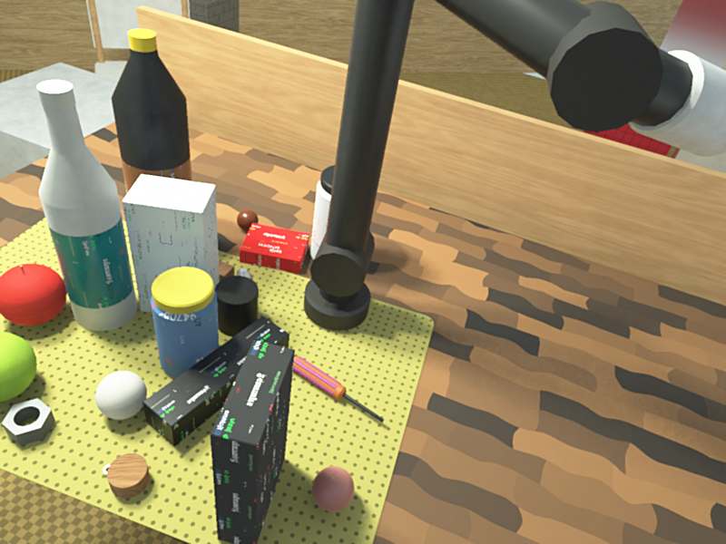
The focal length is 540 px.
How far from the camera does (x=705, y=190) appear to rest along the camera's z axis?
0.860 metres

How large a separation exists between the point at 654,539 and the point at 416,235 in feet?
1.804

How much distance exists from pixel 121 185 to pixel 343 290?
486 mm

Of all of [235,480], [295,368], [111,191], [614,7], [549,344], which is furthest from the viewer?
[549,344]

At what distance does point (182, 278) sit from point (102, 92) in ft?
5.426

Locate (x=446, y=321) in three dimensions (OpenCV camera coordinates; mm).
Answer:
(121, 72, 783)

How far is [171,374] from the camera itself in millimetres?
634

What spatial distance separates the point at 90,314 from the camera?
25.92 inches

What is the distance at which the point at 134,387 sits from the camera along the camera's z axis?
57.2 cm

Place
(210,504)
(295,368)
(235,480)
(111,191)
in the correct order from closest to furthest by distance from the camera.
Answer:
(235,480), (210,504), (111,191), (295,368)

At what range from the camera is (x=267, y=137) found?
3.652ft

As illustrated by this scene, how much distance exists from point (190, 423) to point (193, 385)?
4.0cm

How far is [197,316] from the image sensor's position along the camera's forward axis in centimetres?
57.9

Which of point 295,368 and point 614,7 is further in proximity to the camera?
point 295,368

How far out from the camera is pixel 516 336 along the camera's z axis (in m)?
0.780

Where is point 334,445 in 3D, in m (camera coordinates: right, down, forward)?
(-0.032, 0.195, 0.603)

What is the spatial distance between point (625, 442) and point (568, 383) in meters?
0.099

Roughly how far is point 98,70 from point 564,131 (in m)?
2.224

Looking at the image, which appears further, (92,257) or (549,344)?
(549,344)

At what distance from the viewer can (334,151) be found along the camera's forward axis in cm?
107.3

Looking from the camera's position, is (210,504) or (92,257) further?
(92,257)

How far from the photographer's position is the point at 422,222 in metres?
0.970

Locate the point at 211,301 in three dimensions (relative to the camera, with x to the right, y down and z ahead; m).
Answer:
(-0.167, 0.033, 0.595)
